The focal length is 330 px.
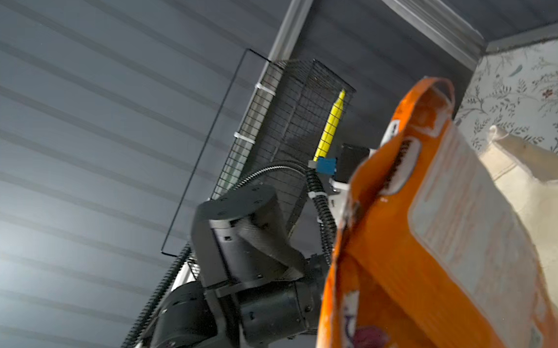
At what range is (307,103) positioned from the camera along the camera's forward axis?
617mm

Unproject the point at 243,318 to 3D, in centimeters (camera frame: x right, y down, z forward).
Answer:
(-2.7, 11.0, 26.9)

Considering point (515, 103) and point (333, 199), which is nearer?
point (333, 199)

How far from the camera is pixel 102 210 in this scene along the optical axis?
0.598m

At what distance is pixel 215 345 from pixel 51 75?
494 millimetres

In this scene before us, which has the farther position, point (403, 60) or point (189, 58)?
point (403, 60)

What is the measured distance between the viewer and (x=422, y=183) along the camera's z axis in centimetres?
9.0

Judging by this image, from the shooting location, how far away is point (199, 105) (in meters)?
0.603

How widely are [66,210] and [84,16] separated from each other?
0.285 m

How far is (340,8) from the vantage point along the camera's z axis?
2.043 ft

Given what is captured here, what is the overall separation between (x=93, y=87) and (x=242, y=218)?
44.9cm

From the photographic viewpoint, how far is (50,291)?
0.600 m

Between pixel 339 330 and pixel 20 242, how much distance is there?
2.175ft

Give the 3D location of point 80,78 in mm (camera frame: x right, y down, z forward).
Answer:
(-298, -137, 568)

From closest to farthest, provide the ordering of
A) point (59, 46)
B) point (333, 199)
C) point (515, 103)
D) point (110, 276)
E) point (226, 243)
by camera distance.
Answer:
point (226, 243) < point (333, 199) < point (515, 103) < point (59, 46) < point (110, 276)

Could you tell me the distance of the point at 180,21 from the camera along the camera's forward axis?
582 millimetres

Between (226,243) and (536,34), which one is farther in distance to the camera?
(536,34)

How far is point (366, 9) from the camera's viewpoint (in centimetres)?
63.2

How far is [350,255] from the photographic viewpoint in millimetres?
77

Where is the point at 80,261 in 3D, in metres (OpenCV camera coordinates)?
(-0.324, 0.140, 0.603)

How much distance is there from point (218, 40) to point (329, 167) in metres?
0.408

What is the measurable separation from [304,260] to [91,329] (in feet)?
1.707

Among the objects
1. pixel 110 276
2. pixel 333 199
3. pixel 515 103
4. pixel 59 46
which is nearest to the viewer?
pixel 333 199
